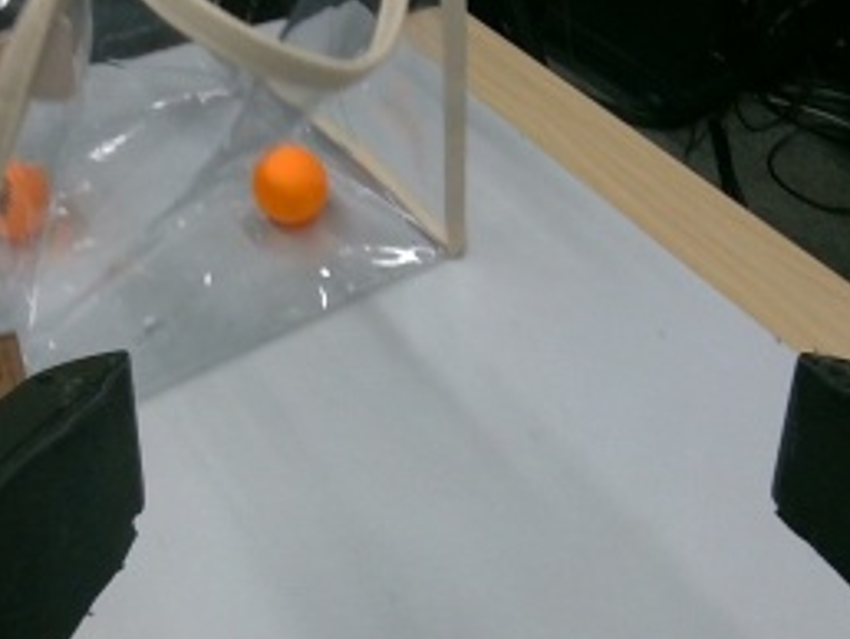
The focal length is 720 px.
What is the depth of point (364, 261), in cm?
37.9
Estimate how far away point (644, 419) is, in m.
0.326
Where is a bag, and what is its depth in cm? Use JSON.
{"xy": [153, 166], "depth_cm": 41.7}
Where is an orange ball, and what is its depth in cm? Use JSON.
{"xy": [288, 186], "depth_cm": 36.8}
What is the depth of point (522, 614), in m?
0.266
